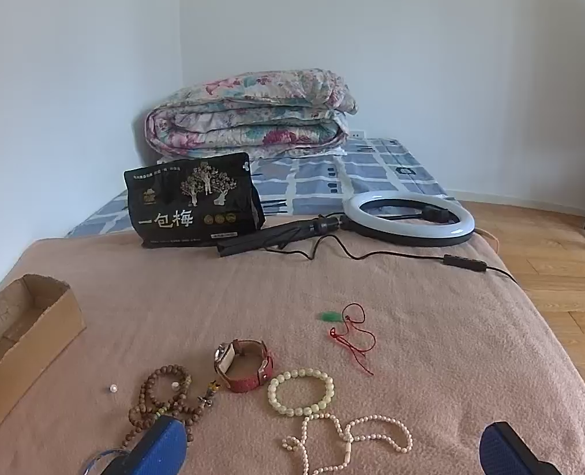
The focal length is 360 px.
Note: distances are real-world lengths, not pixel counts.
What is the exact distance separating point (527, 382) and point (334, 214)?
1.521 ft

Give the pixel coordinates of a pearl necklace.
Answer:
(345, 449)

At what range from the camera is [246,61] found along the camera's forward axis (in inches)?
61.26

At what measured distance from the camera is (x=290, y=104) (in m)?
1.16

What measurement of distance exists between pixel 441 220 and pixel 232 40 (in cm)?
139.3

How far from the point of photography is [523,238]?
1335 mm

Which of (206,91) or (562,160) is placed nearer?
(206,91)

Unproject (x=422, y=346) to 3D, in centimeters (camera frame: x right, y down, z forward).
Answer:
(14.0, 11.5, 35.2)

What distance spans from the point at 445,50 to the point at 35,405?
188.3cm

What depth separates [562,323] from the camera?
82.5 centimetres

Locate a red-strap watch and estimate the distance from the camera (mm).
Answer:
(244, 365), 348 mm

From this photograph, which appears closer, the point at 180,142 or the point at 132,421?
the point at 132,421

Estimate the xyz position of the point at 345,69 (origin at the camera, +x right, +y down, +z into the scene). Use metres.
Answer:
(0.222, -0.809, 1.541)

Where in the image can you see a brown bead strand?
[163, 397]

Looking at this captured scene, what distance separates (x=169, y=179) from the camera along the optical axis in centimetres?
58.6

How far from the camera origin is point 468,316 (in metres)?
0.39

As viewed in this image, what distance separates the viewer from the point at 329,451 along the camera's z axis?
25.0 centimetres

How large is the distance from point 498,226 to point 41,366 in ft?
5.56

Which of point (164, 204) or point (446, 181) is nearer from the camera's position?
point (164, 204)

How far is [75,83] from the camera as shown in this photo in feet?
2.77

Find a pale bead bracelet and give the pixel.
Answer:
(302, 391)

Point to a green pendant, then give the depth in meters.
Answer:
(351, 334), 0.379 meters
